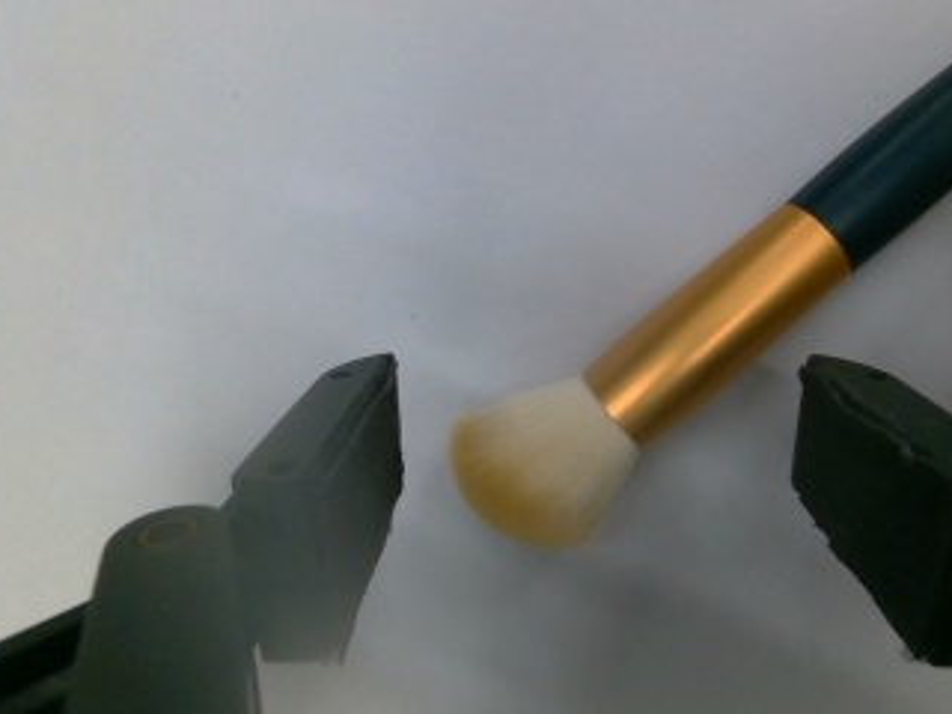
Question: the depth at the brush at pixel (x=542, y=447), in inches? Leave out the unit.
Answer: 4.1

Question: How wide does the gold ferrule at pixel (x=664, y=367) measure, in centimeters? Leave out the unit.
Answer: 1.7

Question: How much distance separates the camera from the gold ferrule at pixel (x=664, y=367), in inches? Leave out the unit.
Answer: 4.2

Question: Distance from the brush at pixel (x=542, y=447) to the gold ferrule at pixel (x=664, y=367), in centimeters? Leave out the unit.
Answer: 2.4

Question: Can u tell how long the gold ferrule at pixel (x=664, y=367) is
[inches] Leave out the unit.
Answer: 1.8

